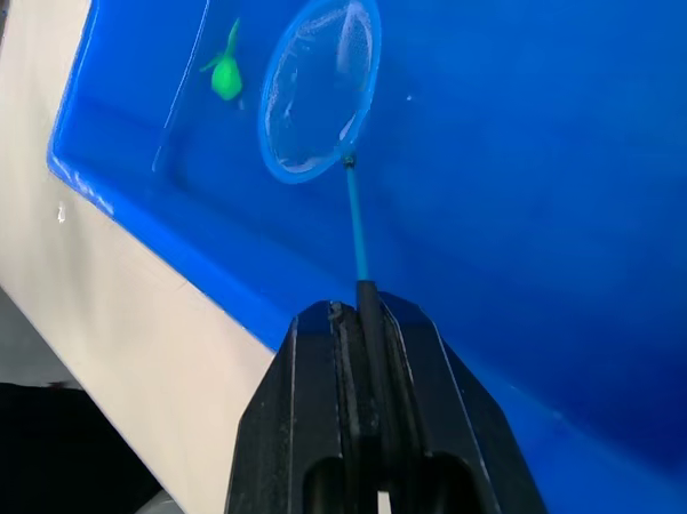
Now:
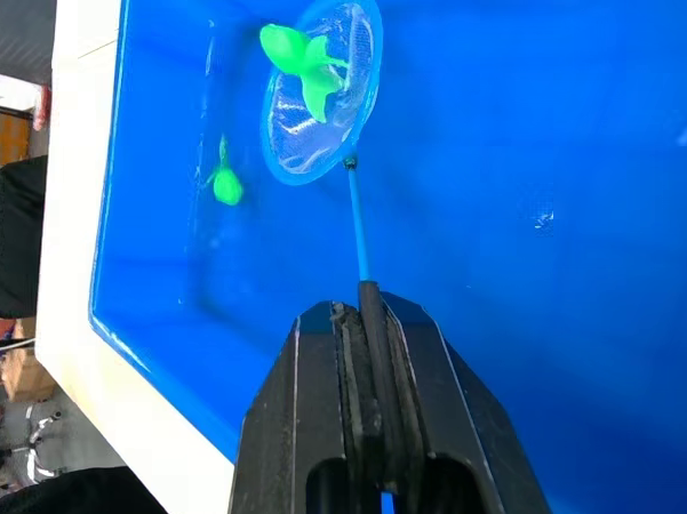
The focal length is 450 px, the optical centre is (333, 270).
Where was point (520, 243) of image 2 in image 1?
[523, 148]
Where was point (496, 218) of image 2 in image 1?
[503, 121]
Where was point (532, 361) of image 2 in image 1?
[513, 264]
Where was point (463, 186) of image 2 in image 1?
[474, 86]
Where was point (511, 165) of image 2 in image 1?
[529, 67]
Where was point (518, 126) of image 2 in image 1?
[544, 27]
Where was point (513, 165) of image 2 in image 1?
[531, 67]
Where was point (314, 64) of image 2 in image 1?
out of view
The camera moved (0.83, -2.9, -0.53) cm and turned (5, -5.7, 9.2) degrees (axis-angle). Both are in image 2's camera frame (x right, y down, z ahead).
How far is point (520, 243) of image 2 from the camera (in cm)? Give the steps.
In image 1: (523, 148)
Lens distortion: small
Without the rotation = (523, 148) rotated by (-5, 5.7, -9.2) degrees = (553, 152)
Disparity in y = 152 - 243 = -91 px
Pixels from centre = 152 - 270 = -118 px
Depth = (focal length * move down - pixels from centre * move ahead) / disparity = (450 * (-2.9) - (-118) * (-0.53)) / (-91) = (-1305 - 62.54) / (-91) = -1367.54 / (-91) = 15.0 cm
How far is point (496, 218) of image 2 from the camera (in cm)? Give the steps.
In image 1: (503, 121)
Lens distortion: small
Without the rotation = (503, 121) rotated by (-5, 5.7, -9.2) degrees = (527, 129)
Disparity in y = 129 - 218 = -89 px
Pixels from centre = 129 - 270 = -141 px
Depth = (focal length * move down - pixels from centre * move ahead) / disparity = (450 * (-2.9) - (-141) * (-0.53)) / (-89) = (-1305 - 74.73) / (-89) = -1379.73 / (-89) = 15.5 cm
